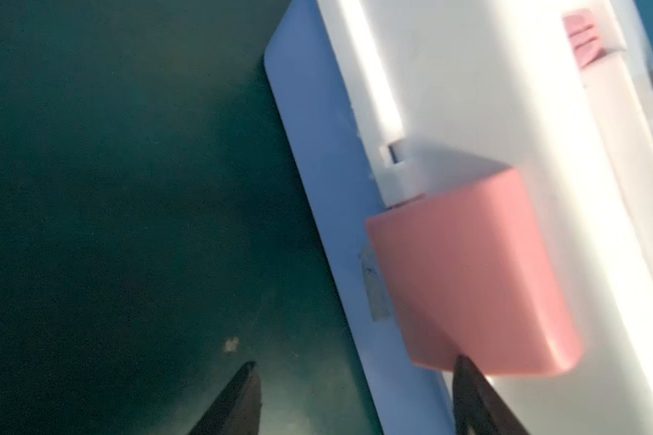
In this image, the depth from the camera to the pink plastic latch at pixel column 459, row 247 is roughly 9.0cm.
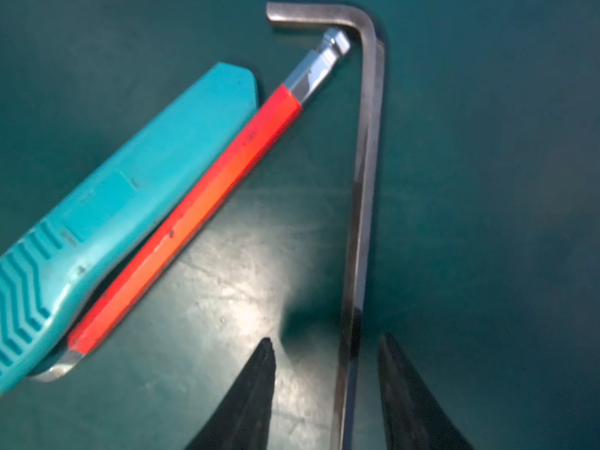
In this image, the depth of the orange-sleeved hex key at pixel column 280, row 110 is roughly 9.3cm.
